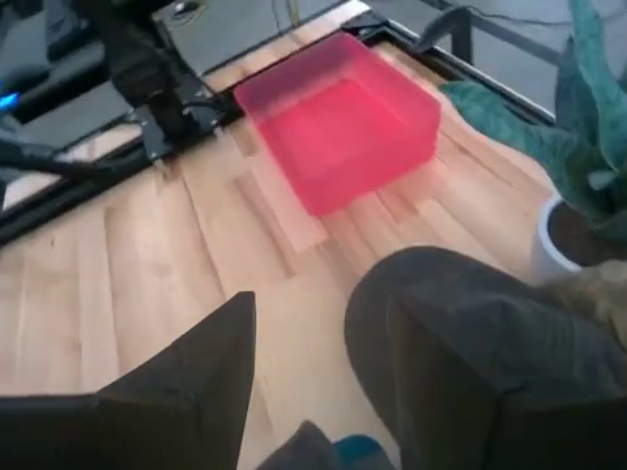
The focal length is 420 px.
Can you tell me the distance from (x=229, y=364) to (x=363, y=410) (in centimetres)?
32.0

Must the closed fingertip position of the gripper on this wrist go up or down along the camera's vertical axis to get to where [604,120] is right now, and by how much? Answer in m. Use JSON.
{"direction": "up", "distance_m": 0.084}

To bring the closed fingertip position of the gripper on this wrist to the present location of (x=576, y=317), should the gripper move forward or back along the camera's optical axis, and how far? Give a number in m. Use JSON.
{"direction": "forward", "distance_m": 0.188}

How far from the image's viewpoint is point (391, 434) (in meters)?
0.34

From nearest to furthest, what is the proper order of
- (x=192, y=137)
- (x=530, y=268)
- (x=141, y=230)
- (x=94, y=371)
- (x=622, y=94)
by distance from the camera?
(x=622, y=94) < (x=530, y=268) < (x=94, y=371) < (x=141, y=230) < (x=192, y=137)

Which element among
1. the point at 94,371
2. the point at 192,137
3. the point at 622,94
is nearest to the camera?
the point at 622,94

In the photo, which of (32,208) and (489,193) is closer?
(489,193)

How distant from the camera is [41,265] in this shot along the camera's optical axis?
598 millimetres

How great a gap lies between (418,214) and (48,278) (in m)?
0.51

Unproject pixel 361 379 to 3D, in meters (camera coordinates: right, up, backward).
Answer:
(0.041, -0.125, -0.370)

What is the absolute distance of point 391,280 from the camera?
36.7 centimetres

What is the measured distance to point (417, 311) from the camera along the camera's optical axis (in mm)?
93

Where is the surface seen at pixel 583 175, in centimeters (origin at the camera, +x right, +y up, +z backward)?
(16.8, 3.7, -27.6)

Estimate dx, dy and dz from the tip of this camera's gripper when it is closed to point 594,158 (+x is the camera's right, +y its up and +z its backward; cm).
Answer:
(17.5, 6.8, -17.1)

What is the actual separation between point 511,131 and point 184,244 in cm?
40.9

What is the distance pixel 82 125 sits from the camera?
2.713ft

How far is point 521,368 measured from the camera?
6.9cm

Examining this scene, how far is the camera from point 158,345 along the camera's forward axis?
455 mm

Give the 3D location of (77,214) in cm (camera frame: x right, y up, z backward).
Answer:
(-37.6, 3.2, -65.0)

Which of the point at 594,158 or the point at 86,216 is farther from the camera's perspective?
the point at 86,216

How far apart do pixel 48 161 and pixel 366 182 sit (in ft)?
1.57

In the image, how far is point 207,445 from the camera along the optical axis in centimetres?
6.1

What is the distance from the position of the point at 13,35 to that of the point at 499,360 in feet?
4.90

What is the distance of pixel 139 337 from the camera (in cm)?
47.0

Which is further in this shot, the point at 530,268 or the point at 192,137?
the point at 192,137

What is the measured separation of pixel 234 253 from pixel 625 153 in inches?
14.95

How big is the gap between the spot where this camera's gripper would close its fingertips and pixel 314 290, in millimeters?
339
